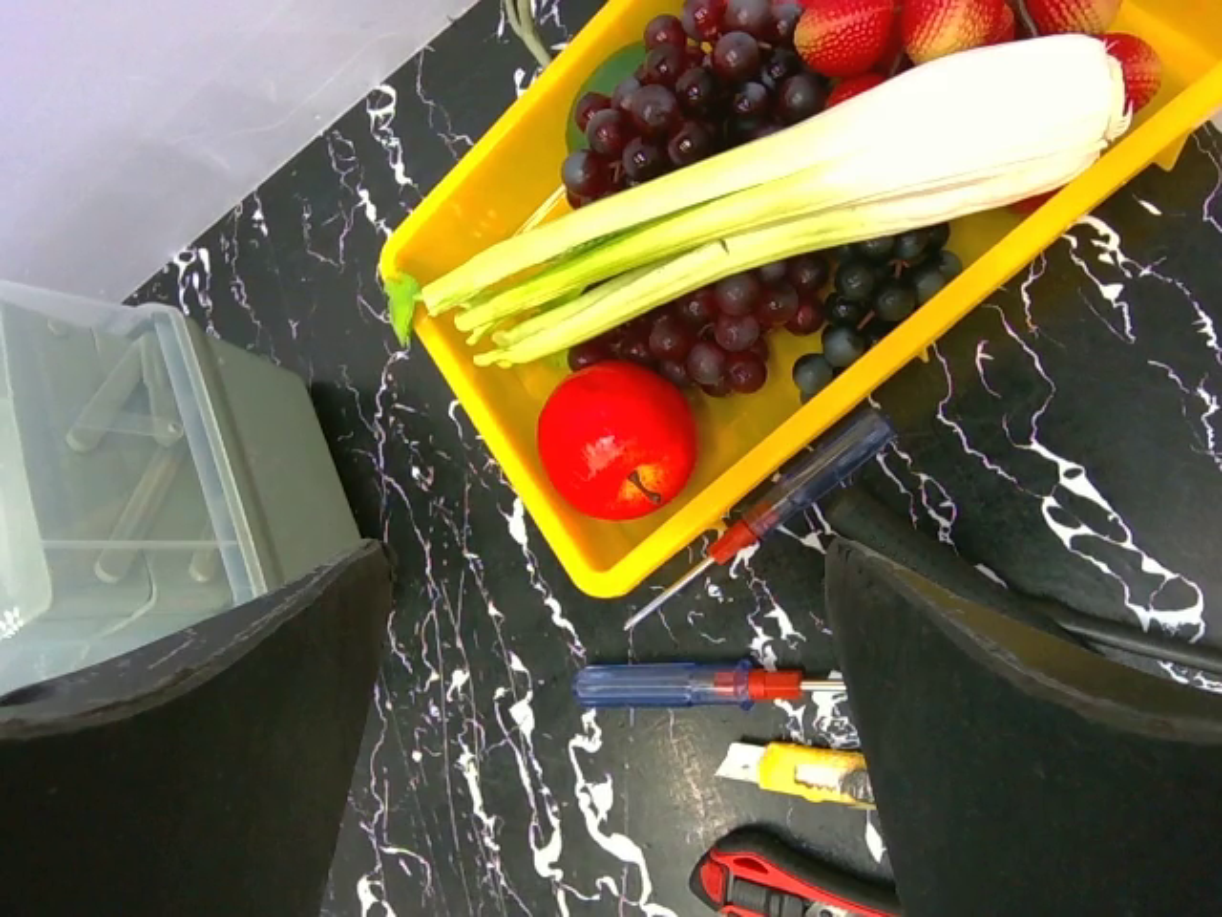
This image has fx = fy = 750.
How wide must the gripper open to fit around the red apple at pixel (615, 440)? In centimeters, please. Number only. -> 7.5
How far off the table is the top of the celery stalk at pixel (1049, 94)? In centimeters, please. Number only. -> 10.8
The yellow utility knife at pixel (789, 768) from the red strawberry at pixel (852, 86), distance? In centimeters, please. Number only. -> 30.1
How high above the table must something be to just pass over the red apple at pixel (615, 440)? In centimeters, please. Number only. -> 7.3
